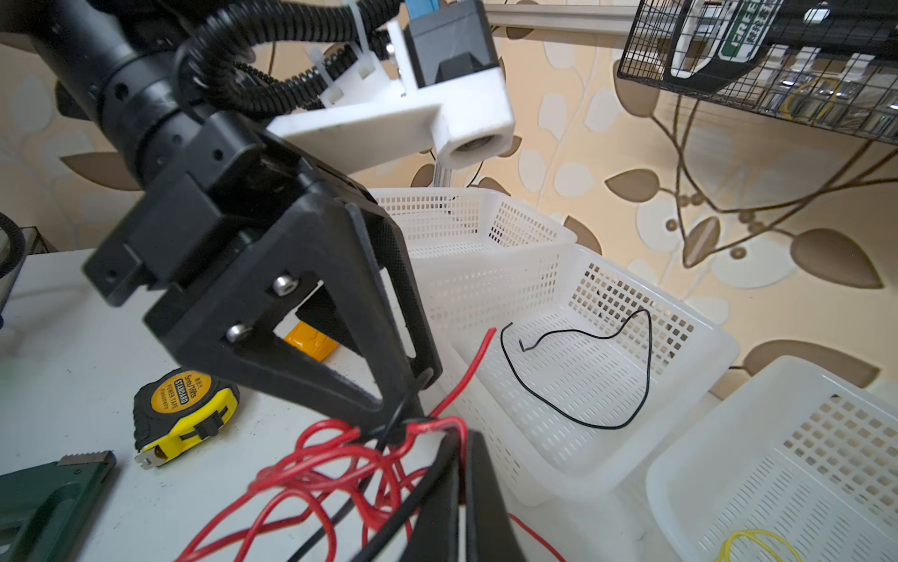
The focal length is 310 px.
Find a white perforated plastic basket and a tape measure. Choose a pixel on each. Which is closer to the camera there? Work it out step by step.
White perforated plastic basket: at (787, 463), depth ≈ 36.4 cm
Tape measure: at (185, 404), depth ≈ 26.4 cm
Compare the depths: 26.4 < 36.4
Answer: tape measure
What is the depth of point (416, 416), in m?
0.111
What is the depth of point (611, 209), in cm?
55.0
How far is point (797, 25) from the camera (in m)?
0.259
